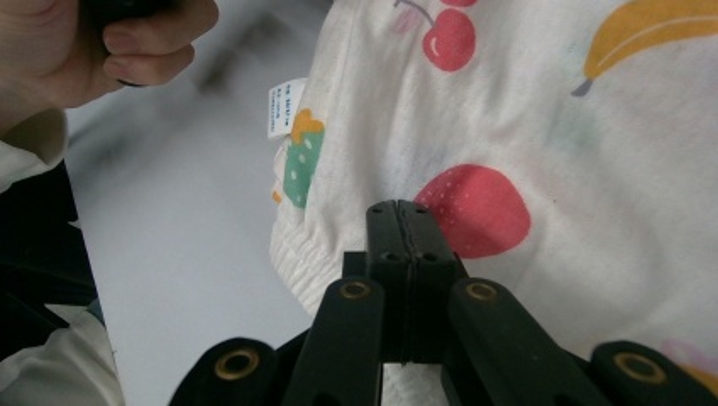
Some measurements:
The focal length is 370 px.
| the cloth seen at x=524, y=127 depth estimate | 10 cm |
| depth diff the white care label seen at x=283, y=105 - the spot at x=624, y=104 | 8 cm |
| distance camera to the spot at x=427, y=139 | 11 cm |
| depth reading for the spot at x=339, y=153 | 11 cm |
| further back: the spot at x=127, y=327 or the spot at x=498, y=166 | the spot at x=127, y=327 |
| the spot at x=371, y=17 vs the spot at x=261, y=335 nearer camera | the spot at x=371, y=17 |
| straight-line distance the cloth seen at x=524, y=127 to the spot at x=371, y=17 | 5 cm |
